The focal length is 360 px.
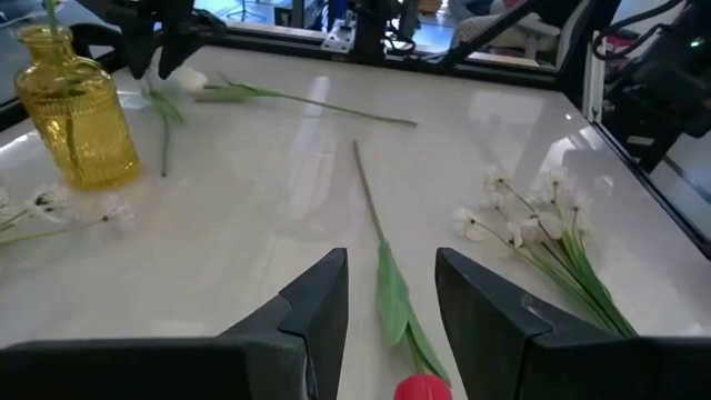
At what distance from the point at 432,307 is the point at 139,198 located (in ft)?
0.892

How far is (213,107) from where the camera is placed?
46.8 centimetres

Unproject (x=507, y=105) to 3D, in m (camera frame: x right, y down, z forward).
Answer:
(0.242, -0.161, 0.584)

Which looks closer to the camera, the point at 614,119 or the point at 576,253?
the point at 576,253

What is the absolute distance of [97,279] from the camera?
253mm

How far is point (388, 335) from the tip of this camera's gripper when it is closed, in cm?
13.3

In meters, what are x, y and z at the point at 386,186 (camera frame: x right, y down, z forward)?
(0.028, -0.018, 0.377)

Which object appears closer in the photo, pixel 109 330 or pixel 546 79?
pixel 109 330

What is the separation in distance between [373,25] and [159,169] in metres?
0.433

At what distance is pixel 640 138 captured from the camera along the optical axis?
68.9 cm

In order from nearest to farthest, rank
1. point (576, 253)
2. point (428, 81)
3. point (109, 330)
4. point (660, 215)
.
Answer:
point (109, 330), point (576, 253), point (660, 215), point (428, 81)

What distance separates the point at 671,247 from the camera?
0.353 meters

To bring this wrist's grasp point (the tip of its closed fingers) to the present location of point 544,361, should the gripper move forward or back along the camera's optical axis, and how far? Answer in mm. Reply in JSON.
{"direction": "back", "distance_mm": 56}

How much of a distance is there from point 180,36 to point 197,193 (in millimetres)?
241

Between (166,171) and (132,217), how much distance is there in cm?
8.0

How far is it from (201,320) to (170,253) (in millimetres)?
69

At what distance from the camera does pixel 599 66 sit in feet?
1.925

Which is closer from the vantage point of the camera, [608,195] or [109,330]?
[109,330]

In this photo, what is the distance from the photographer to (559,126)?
0.545 metres

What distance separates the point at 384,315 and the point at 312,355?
0.188m

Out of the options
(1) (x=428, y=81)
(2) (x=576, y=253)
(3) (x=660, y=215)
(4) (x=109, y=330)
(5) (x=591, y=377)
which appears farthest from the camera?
(1) (x=428, y=81)

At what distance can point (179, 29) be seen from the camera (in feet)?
1.423

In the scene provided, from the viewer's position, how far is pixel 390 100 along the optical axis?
544 millimetres

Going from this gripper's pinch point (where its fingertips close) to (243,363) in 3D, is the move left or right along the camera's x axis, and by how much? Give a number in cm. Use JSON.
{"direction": "left", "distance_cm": 2.2}

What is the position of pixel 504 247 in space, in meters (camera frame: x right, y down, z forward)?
(0.131, 0.039, 0.321)

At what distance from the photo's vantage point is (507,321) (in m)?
0.065

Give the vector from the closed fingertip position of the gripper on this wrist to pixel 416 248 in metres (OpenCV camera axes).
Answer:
(0.039, 0.020, 0.203)
